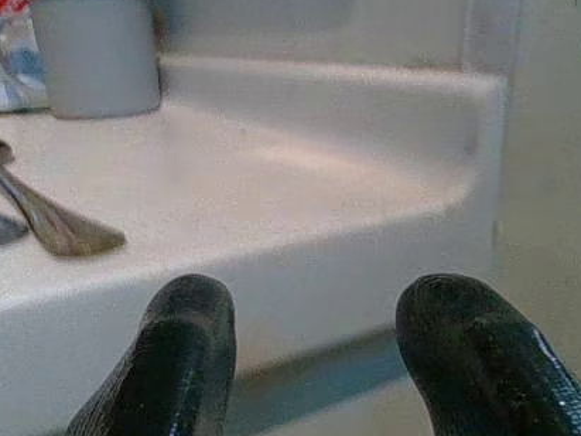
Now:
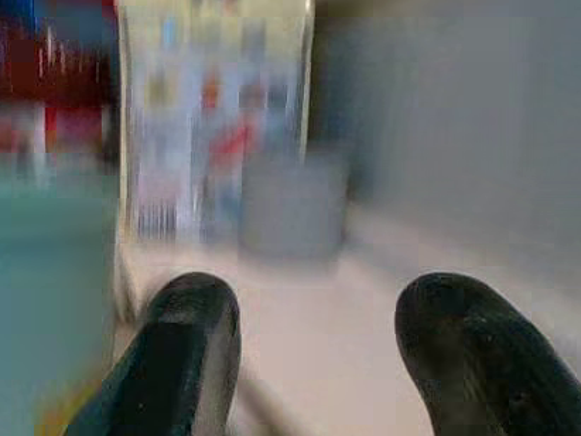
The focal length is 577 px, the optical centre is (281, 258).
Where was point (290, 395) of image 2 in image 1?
[72, 191]
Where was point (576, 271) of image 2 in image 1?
[348, 23]
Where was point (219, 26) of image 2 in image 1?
out of view
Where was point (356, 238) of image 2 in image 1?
[174, 79]
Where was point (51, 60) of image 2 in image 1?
out of view
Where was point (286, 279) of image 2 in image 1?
[101, 127]
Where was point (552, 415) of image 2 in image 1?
on the gripper
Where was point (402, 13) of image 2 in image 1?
out of view
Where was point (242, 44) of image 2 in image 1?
out of view
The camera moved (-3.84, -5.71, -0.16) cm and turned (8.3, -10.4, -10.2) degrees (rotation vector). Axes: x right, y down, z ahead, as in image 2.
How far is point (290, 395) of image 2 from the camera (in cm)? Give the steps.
In image 1: (72, 191)
Lens distortion: small
Corrected for the turn = (72, 191) rotated by (-8.3, 10.4, 10.2) degrees = (192, 251)
Disparity in y = 251 - 395 = -144 px
Pixels from centre = 251 - 258 = -7 px
Depth = (focal length · move down - pixels from centre · move ahead) / disparity = (577 · (-5.71) - (-7) · (-0.16)) / (-144) = (-3294.67 - 1.12) / (-144) = -3295.79 / (-144) = 22.9 cm
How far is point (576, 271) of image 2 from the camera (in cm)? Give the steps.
In image 1: (348, 23)
Lens distortion: small
Corrected for the turn = (348, 23) rotated by (-8.3, 10.4, 10.2) degrees = (485, 132)
Disparity in y = 132 - 271 = -139 px
Pixels from centre = 132 - 258 = -126 px
Depth = (focal length · move down - pixels from centre · move ahead) / disparity = (577 · (-5.71) - (-126) · (-0.16)) / (-139) = (-3294.67 - 20.16) / (-139) = -3314.83 / (-139) = 23.8 cm
